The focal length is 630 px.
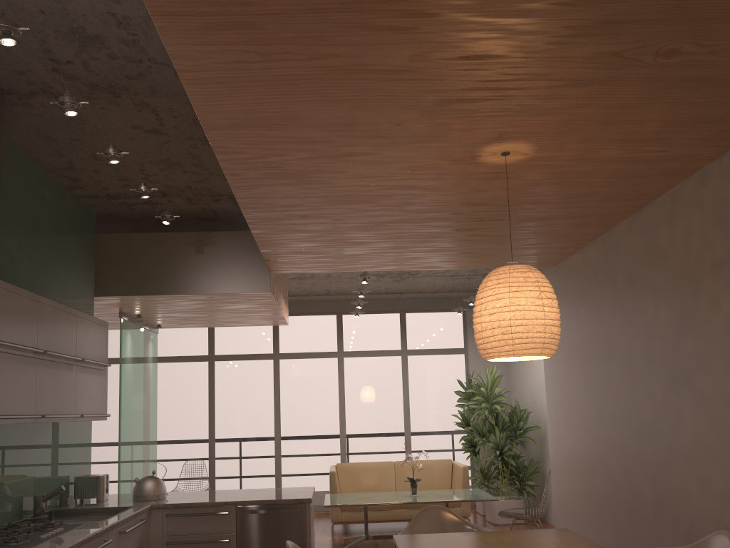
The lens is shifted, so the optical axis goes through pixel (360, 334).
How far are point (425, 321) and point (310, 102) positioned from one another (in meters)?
7.72

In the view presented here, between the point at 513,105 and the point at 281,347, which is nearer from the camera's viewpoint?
the point at 513,105

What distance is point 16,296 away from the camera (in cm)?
344

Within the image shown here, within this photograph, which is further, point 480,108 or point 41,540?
point 41,540

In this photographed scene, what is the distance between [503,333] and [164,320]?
5051mm

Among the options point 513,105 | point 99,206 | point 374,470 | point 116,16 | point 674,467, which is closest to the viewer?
point 513,105

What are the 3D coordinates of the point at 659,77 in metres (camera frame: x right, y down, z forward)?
(1.17, -1.01, 2.46)

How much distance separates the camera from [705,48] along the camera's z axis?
227 centimetres

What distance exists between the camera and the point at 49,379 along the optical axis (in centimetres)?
381

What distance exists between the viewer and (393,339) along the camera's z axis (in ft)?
33.1

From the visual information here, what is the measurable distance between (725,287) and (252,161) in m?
2.51

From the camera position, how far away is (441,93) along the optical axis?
2531 millimetres

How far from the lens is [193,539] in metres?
4.68

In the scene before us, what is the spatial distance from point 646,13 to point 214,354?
8647 mm

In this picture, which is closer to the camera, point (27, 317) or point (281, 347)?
point (27, 317)

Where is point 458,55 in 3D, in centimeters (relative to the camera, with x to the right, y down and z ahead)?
(35, -100, 226)

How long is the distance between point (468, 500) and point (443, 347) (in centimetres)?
375

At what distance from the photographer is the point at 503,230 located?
453 centimetres

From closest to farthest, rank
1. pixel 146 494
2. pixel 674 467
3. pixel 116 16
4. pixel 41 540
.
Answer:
pixel 116 16
pixel 41 540
pixel 674 467
pixel 146 494

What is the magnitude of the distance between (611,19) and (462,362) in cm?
819

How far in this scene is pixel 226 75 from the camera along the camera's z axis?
7.68ft

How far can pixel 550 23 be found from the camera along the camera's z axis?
209 centimetres

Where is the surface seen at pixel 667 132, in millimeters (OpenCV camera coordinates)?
(1448, -955, 2964)
